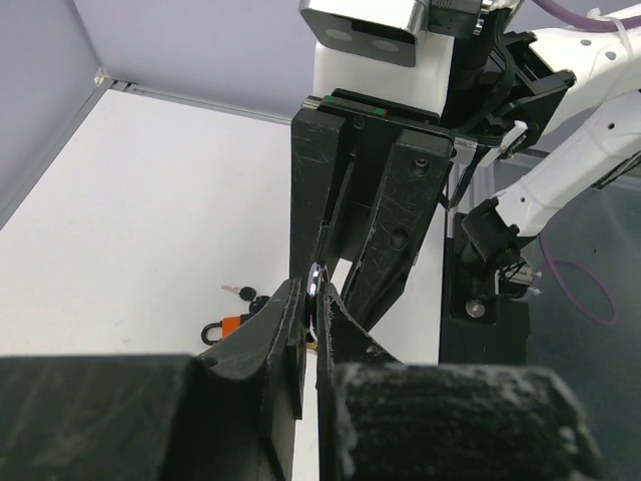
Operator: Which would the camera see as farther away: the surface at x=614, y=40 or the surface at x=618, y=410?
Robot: The surface at x=618, y=410
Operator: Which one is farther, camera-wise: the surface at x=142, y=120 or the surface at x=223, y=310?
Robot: The surface at x=142, y=120
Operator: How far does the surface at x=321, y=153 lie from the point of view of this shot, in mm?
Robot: Approx. 170 millimetres
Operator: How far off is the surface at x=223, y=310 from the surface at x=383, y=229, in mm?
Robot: Approx. 451 millimetres
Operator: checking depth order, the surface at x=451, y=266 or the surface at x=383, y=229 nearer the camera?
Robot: The surface at x=383, y=229
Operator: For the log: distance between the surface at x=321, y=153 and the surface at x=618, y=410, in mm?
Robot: Approx. 632 millimetres
